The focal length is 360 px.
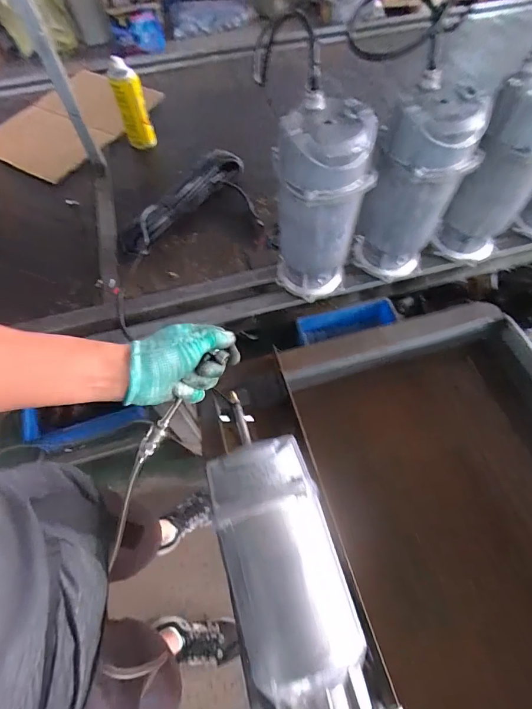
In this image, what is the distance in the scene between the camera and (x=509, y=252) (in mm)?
751

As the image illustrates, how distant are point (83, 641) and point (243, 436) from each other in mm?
269

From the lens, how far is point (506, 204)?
24.75 inches

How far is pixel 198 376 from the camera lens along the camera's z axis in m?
0.434

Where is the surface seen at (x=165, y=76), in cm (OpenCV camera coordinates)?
(-32.0, -88.3, 115.6)

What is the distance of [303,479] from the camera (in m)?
0.412

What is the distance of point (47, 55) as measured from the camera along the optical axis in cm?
72.0

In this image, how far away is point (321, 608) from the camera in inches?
14.12

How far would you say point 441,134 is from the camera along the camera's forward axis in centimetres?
47.5

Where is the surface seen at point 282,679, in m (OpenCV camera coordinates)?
(0.015, 0.303, 0.339)

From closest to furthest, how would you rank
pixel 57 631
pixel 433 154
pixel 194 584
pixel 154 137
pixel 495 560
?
pixel 57 631 → pixel 433 154 → pixel 495 560 → pixel 154 137 → pixel 194 584

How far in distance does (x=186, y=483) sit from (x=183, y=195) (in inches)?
38.92

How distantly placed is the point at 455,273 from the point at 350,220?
0.349 m

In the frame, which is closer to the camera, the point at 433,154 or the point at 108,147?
the point at 433,154

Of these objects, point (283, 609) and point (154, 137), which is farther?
point (154, 137)

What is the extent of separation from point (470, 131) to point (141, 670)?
77.2cm

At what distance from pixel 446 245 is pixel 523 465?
0.474 meters

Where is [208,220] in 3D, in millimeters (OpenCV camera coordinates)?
(-129, -300, 813)

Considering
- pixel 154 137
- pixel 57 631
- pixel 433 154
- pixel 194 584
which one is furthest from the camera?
pixel 194 584

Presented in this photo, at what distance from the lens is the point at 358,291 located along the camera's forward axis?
0.715m

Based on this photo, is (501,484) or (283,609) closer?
(283,609)

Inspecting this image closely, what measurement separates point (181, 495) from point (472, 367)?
1049 millimetres

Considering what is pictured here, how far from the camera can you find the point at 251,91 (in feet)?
3.331
